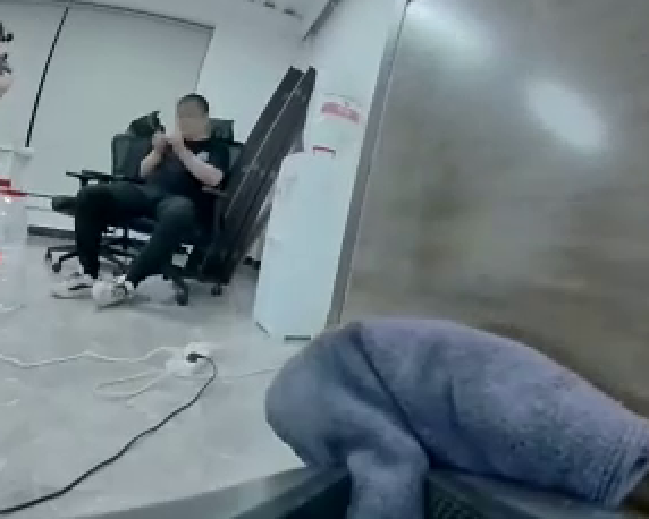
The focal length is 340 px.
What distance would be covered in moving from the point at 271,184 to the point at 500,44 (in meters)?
2.38

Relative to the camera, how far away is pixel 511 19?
0.345 ft

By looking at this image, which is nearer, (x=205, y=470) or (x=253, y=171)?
(x=205, y=470)

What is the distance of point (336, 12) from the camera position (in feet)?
8.95

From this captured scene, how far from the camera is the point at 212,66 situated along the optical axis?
3.21 meters

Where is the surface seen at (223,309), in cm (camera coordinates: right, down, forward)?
(-53.6, 25.4, 179.2)

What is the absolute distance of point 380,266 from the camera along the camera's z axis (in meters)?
0.17

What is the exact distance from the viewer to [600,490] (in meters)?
0.06

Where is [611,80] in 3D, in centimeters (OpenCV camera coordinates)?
(7.4, -5.2, 6.8)

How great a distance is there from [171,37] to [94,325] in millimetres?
3187

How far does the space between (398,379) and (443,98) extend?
12.0 centimetres

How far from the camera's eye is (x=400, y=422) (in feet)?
0.31

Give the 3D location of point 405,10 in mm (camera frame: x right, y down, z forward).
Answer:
(44, -159, 190)

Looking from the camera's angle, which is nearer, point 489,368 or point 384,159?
point 489,368

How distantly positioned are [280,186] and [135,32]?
2.95 m

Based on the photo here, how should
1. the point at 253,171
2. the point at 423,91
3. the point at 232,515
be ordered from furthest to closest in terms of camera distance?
the point at 253,171
the point at 423,91
the point at 232,515

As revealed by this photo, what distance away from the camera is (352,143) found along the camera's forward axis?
4.902ft

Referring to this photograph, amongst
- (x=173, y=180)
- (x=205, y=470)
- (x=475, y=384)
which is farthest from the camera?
(x=173, y=180)

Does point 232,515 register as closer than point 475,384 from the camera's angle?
Yes

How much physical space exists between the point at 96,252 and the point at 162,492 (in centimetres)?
136.7

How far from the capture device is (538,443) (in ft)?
0.23

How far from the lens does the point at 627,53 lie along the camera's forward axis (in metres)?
0.06
